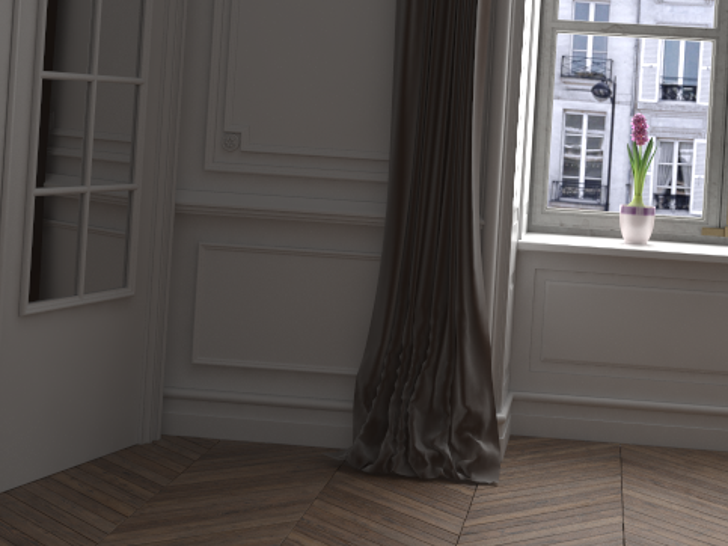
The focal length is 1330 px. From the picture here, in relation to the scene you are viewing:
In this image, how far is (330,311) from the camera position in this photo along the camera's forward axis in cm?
454

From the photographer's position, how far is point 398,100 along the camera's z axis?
4.29 metres

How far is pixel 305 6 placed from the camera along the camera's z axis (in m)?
4.44

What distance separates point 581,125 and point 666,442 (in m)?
3.38

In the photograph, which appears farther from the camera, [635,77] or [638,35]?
[635,77]

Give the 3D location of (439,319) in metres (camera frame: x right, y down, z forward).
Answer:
(0.24, 0.15, 4.35)

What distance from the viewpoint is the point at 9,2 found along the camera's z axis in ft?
12.2

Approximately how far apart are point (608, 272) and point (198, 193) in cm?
145

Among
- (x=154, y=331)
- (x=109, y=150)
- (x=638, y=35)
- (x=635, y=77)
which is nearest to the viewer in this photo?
(x=109, y=150)

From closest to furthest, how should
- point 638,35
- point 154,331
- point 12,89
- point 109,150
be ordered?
point 12,89
point 109,150
point 154,331
point 638,35

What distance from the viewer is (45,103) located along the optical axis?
12.8 ft

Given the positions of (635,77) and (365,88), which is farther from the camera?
(635,77)

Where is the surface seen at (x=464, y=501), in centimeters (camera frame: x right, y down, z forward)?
(30, 66, 401)

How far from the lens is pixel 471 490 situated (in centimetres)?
412

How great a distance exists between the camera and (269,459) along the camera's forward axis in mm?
4397

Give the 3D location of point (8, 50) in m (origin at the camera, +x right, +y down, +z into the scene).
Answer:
(-0.97, -0.61, 3.73)

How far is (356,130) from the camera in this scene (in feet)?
14.6

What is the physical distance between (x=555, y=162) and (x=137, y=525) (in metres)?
4.63

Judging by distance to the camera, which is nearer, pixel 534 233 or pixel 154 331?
pixel 154 331

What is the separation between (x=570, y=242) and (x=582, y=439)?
0.70 m

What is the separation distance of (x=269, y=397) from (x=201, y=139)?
889mm

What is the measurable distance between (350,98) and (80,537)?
5.37 feet

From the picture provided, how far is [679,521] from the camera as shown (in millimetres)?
3879
